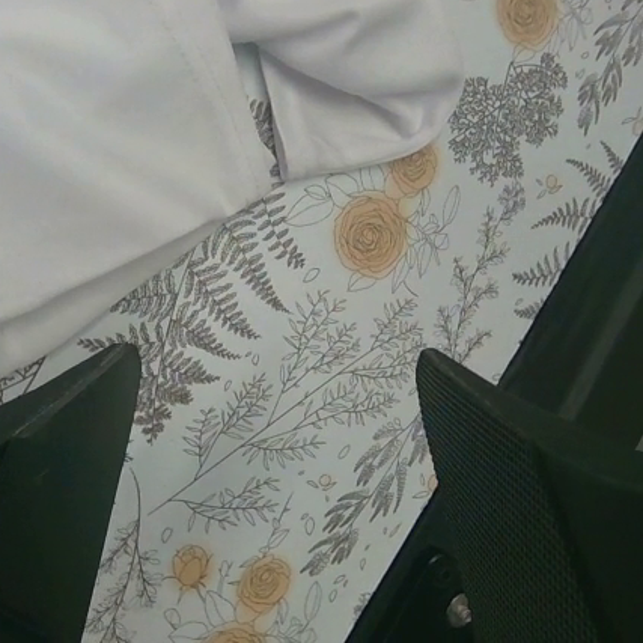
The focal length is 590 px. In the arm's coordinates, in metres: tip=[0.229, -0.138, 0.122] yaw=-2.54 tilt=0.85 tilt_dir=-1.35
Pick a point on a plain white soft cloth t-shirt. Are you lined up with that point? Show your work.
Plain white soft cloth t-shirt: pixel (30, 127)
Where the gripper would land if lowered straight down: (175, 304)
Error right in the picture ≈ -0.054 m
Error up in the picture ≈ 0.068 m
Picture right, in the arm's axes = (cos(yaw), sin(yaw)) = (cos(-2.54), sin(-2.54)) = (-0.824, -0.566)
Picture up, in the arm's axes = (-sin(yaw), cos(yaw)) = (0.566, -0.824)
Move = error right * picture right + error up * picture up = -0.054 * (-0.824, -0.566) + 0.068 * (0.566, -0.824) = (0.083, -0.025) m
Goal = tip + move = (0.229, -0.138) + (0.083, -0.025) = (0.312, -0.163) m
Length of the move = sqrt(0.083^2 + (-0.025)^2) = 0.087 m
Lined up (within 0.02 m)? 0.087 >= 0.02, so no
